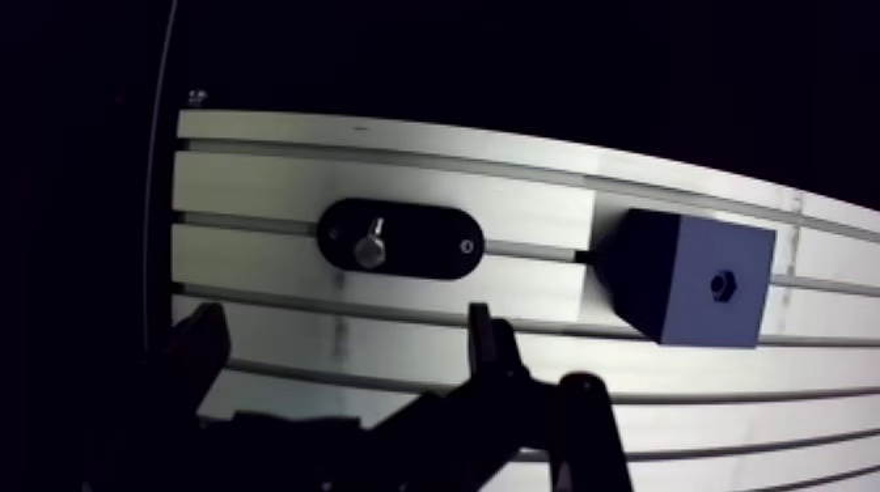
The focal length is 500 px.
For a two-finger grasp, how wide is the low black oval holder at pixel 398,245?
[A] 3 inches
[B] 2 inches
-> [B] 2 inches
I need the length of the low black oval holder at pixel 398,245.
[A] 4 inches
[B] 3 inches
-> [A] 4 inches
